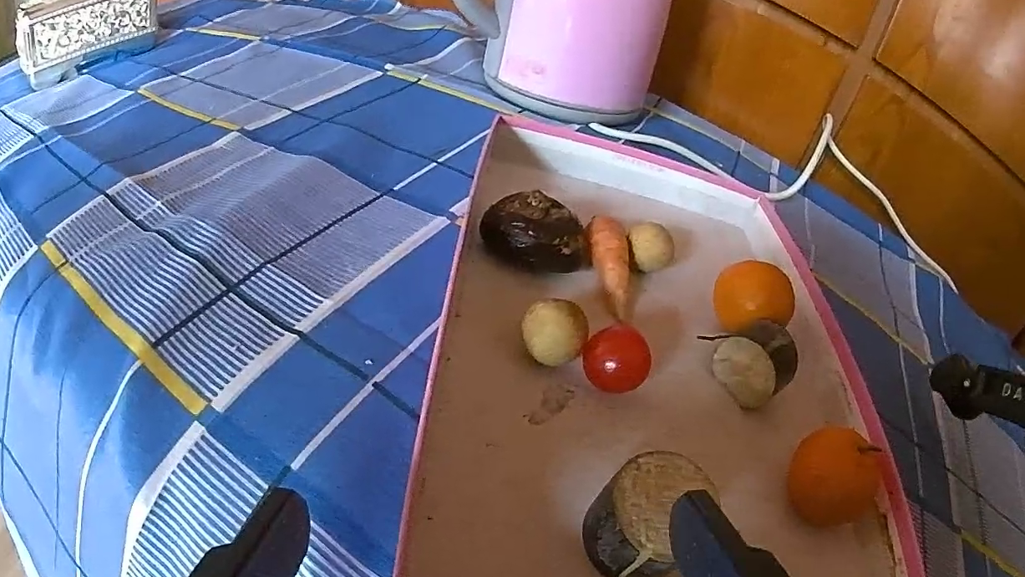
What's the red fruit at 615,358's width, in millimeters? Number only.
26
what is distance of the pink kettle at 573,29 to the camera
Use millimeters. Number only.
331
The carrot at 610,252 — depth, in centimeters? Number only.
23.4
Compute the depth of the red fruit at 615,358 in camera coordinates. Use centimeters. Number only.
18.2
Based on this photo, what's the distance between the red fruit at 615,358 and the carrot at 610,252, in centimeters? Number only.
7.2
